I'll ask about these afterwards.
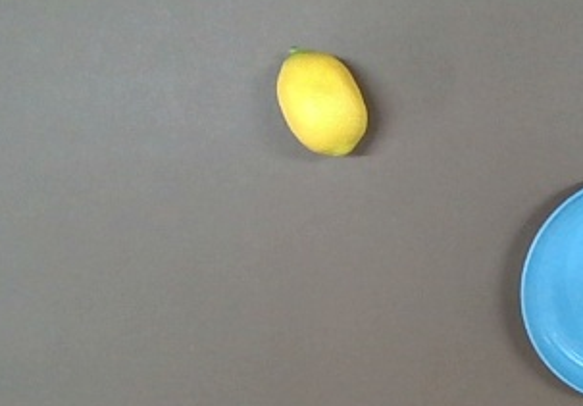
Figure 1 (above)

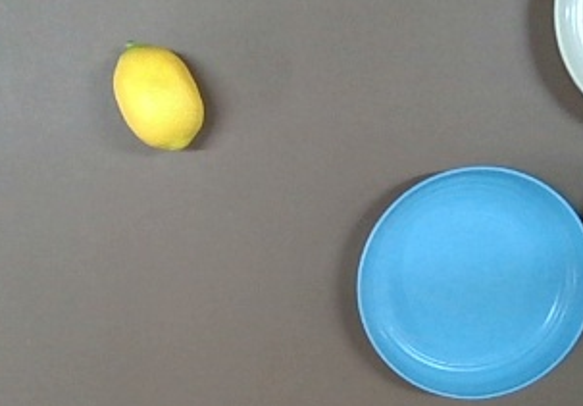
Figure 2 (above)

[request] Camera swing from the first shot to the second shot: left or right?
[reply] Right
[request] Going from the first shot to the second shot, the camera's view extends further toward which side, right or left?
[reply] Right
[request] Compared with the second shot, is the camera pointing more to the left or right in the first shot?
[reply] Left
